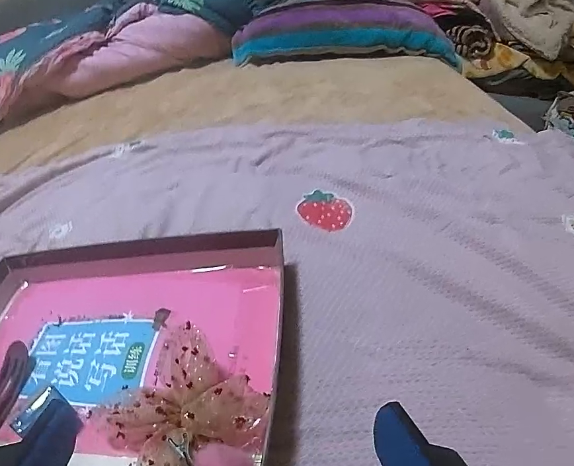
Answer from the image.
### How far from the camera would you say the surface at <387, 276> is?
32.4 cm

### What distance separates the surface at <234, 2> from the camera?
113.1 cm

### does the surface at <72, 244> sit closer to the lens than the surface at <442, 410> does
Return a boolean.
False

